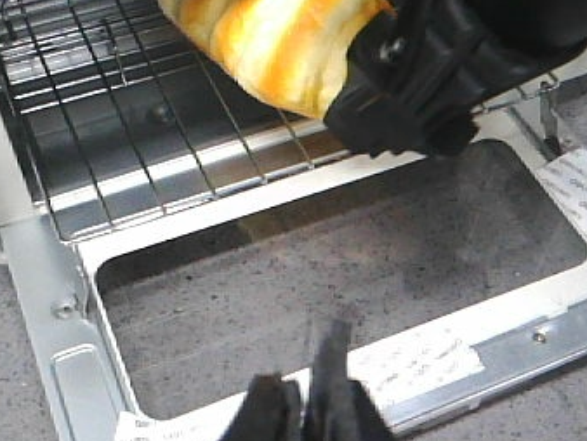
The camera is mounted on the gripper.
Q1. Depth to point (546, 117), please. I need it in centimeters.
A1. Close to 45.0 centimeters.

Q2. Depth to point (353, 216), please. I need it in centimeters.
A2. Close to 45.7 centimeters.

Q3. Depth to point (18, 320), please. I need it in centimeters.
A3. Close to 41.6 centimeters.

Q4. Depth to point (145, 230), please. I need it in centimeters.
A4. Close to 40.2 centimeters.

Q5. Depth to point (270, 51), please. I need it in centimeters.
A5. Close to 37.5 centimeters.

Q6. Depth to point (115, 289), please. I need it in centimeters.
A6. Close to 42.7 centimeters.

